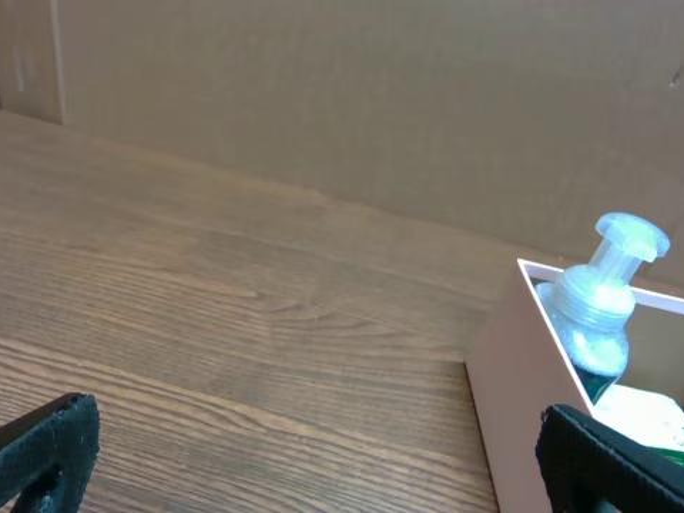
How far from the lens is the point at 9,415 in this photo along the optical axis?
252mm

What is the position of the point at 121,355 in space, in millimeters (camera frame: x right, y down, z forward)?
(-152, 68, 309)

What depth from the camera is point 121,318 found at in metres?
0.338

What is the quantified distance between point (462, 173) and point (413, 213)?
79mm

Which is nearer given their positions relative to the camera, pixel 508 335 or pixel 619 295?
pixel 619 295

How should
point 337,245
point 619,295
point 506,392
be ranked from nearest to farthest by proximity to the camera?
1. point 619,295
2. point 506,392
3. point 337,245

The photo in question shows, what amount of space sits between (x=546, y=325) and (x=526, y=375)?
0.110 ft

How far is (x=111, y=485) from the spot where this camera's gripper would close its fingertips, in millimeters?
201

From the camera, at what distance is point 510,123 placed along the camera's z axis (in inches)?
21.49

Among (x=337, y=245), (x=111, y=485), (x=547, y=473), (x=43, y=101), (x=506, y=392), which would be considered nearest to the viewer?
(x=547, y=473)

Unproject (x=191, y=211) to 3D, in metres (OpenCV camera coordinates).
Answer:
(-0.165, -0.049, 0.498)

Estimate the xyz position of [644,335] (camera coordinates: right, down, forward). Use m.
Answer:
(0.230, 0.060, 0.362)

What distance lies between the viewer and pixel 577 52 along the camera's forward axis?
0.503 m

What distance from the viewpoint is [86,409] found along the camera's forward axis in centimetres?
8.9

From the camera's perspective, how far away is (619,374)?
0.866 feet

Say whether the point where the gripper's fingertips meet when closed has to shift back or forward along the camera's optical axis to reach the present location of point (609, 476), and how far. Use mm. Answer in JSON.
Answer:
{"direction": "back", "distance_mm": 19}

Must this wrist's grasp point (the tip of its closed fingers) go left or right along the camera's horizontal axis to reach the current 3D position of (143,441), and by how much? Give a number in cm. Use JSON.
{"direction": "left", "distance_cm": 10.9}

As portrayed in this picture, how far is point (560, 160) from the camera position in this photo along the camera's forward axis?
0.563 meters

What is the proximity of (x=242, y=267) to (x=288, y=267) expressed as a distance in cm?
4.5

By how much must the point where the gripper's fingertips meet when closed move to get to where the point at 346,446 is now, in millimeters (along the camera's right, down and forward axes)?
(9, 86, 197)

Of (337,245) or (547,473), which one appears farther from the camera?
(337,245)

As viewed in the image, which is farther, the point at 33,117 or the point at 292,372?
the point at 33,117

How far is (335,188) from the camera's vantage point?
0.608 meters

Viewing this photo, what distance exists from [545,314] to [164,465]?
237 millimetres

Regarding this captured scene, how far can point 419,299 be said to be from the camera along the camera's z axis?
0.455 metres

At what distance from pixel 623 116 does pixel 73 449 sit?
608mm
